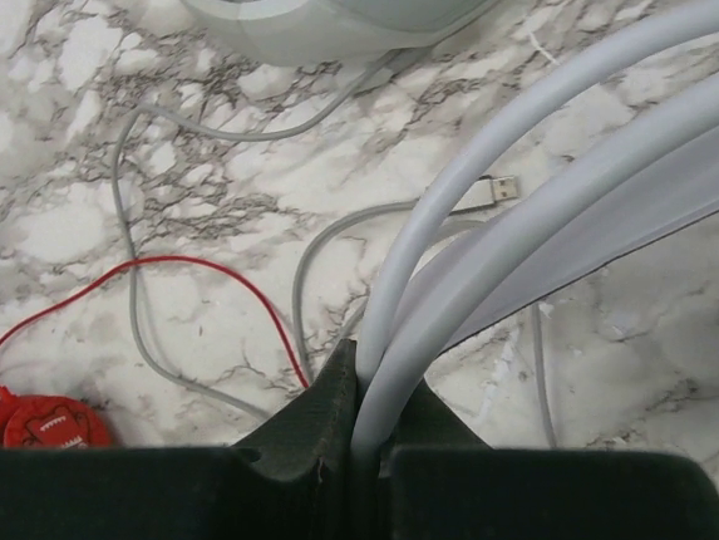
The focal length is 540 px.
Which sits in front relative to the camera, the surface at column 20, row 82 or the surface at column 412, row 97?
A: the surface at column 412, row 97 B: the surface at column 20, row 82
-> A: the surface at column 412, row 97
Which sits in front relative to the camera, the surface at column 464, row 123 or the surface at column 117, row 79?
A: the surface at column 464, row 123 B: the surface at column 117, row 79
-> A: the surface at column 464, row 123
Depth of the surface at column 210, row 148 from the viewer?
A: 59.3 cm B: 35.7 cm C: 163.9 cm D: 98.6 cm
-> B: 35.7 cm
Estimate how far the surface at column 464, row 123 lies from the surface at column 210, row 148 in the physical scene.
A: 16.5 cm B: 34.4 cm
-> A: 16.5 cm
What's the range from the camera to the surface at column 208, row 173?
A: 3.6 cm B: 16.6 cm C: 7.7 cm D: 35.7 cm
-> D: 35.7 cm
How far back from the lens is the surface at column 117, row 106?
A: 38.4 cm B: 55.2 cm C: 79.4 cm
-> A: 38.4 cm
